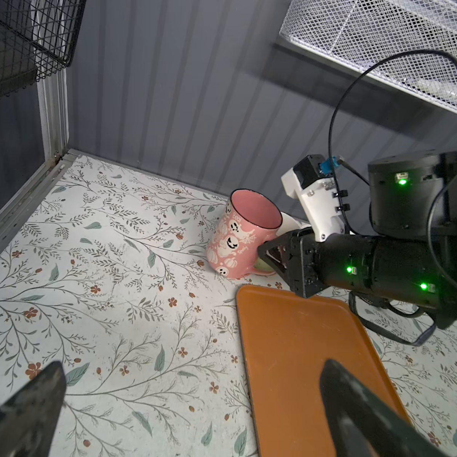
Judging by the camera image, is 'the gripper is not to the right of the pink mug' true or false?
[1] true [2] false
1
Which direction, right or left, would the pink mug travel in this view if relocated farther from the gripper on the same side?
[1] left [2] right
2
